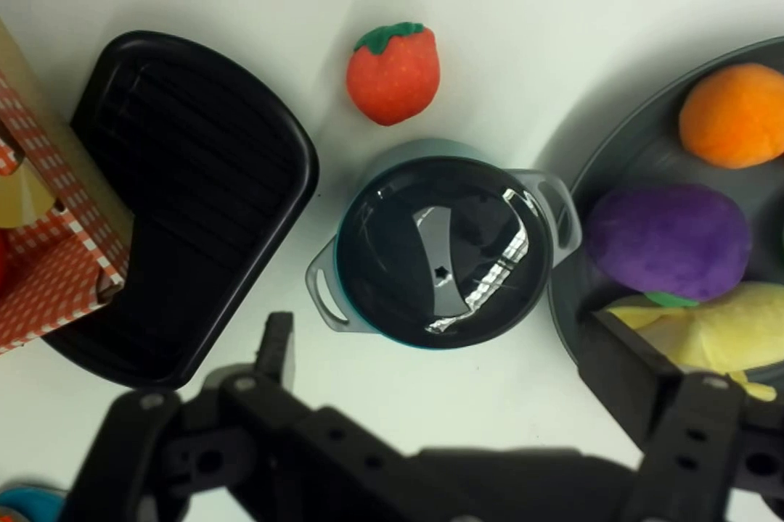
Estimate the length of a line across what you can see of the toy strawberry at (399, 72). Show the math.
Real size ≈ 5.3 cm
Opposite edges: (346, 83), (439, 65)
Apparent size = √((439 − 346)² + (83 − 65)²) = 95 px
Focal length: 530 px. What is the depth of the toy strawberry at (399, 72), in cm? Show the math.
Distance = focal length × real size ÷ apparent size = 530 × 5.3 ÷ 95 = 29.6 cm
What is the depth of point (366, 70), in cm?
29.6
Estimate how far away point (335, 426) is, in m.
0.09
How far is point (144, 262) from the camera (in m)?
0.40
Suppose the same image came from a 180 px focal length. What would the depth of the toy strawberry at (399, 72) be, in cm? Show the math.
Distance = focal length × real size ÷ apparent size = 180 × 5.3 ÷ 95 = 10.0 cm
